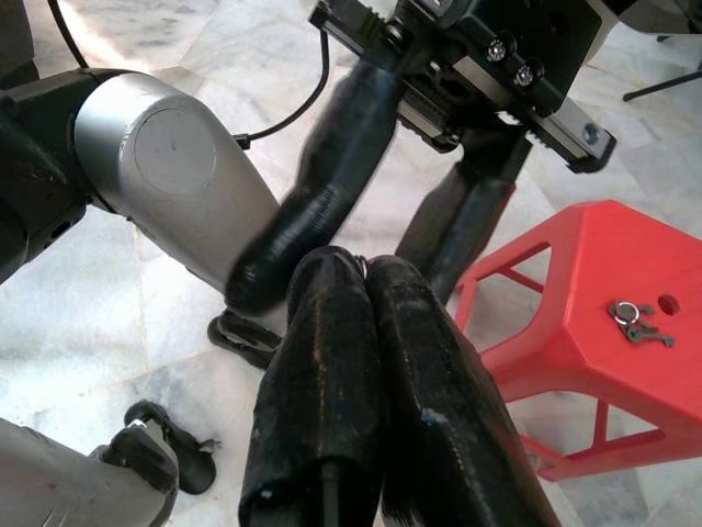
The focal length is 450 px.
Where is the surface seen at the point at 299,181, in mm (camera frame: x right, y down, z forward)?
(-15, -23, 135)

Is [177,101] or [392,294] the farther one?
[177,101]

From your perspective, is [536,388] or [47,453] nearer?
[47,453]

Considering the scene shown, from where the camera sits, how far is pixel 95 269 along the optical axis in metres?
0.785

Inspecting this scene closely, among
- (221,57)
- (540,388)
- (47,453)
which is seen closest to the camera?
(47,453)

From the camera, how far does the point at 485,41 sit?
0.117 meters

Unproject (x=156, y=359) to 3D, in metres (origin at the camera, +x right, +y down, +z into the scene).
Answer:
(-0.325, 0.172, 0.728)

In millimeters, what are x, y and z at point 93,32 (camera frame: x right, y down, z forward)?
(-644, -563, 1087)

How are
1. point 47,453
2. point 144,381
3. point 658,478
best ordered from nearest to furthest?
point 47,453, point 144,381, point 658,478

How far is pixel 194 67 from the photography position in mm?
1067

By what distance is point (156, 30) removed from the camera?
3.652 feet

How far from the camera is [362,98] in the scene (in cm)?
12.5

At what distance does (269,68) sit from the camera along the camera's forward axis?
43.10 inches

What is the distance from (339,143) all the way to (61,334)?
78.7 cm

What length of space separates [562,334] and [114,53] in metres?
1.156

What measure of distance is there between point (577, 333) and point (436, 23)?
469 mm

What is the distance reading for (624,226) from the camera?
0.561m

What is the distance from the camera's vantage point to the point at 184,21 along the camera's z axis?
44.74 inches

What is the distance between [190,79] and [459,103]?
1.062 metres

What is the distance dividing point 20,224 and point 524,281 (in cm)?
82.4

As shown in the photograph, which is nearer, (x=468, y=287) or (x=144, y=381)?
(x=144, y=381)

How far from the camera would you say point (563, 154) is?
142 millimetres

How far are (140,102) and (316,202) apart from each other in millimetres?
158
